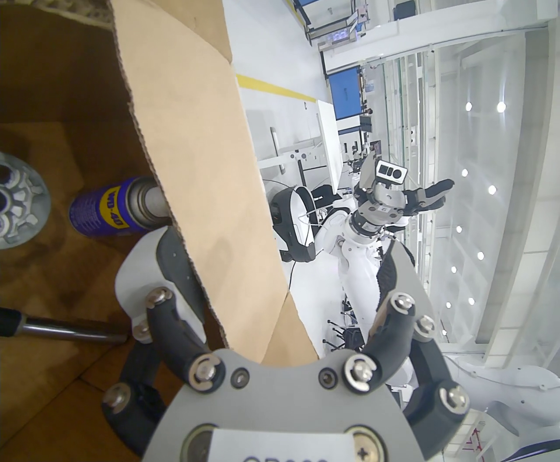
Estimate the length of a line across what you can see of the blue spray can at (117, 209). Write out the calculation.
Real size ≈ 4.0 cm
Endpoints: (110, 186), (125, 234)
Size in the image = √((125 - 110)² + (234 - 186)²) = 50 px
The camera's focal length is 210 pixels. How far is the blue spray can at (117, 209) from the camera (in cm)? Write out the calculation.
Depth = focal length · real size / size in the image = 210 · 4.0 / 50 = 16.8 cm
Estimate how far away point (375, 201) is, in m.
0.347
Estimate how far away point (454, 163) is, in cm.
654.3
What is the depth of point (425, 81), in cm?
618.4
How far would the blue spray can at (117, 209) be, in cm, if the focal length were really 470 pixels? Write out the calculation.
Depth = focal length · real size / size in the image = 470 · 4.0 / 50 = 37.6 cm
